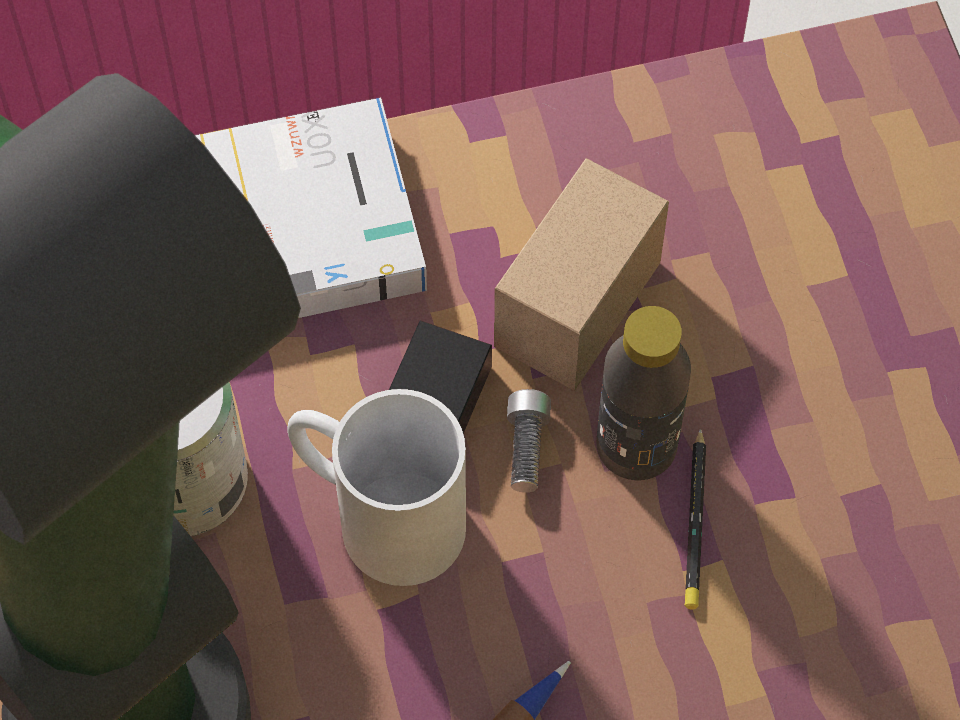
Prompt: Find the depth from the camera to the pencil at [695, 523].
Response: 1.35 meters

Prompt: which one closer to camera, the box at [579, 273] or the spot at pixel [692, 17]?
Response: The box at [579, 273]

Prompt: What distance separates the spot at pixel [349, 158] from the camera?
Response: 1.43 meters

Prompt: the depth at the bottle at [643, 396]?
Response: 1.27 meters

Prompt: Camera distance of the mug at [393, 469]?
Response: 1.36 meters

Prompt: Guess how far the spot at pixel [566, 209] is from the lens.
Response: 1.36 meters

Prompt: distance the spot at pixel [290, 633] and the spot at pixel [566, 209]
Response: 0.29 meters

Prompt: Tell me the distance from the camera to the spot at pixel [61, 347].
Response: 0.68 meters

